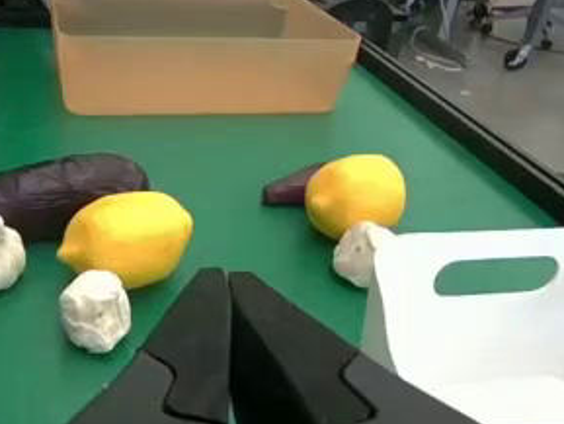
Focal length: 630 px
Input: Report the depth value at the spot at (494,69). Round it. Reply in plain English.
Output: In camera coordinates, the spot at (494,69) has a depth of 317cm.
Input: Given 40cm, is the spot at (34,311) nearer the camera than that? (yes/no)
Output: Yes
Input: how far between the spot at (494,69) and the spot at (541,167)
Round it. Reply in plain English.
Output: From the spot at (494,69) to the spot at (541,167) it is 285cm.
